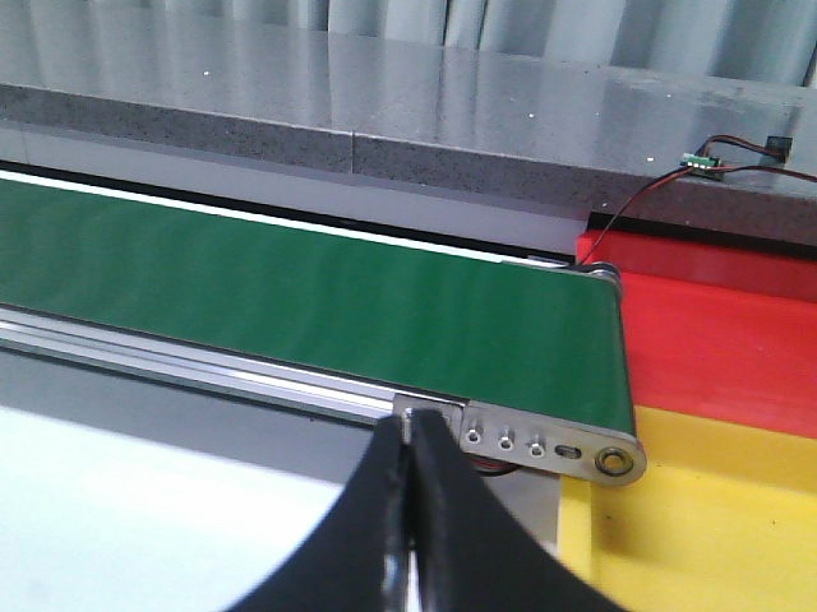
Question: how far till the fingertips are even with the yellow tray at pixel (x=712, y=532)
Use millimeters.
Answer: 161 mm

Question: Quick one: is the yellow tray leftward of the tool tip? (Y/N)
Answer: N

Question: How far is the yellow tray from the tool's pointing line, up or down, in the wrist camera image, in millimeters?
Answer: 156 mm down

